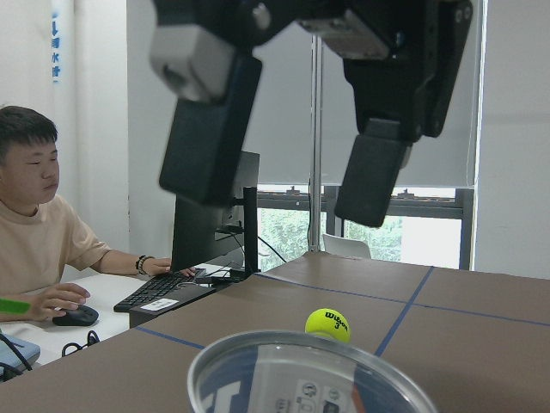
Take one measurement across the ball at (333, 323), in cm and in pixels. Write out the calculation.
Physical size ≈ 6.6 cm
Opposite edges: (307, 317), (350, 328)
Size in the image = √((350 − 307)² + (328 − 317)²) = 44 px
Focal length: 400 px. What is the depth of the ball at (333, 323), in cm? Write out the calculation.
Distance from the camera = focal length × physical size / size in the image = 400 × 6.6 / 44 = 60.0 cm
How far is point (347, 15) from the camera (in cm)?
12.9
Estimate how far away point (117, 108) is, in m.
2.19
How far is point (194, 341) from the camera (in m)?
0.65
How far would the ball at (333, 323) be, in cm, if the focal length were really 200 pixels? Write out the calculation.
Distance from the camera = focal length × physical size / size in the image = 200 × 6.6 / 44 = 30.0 cm
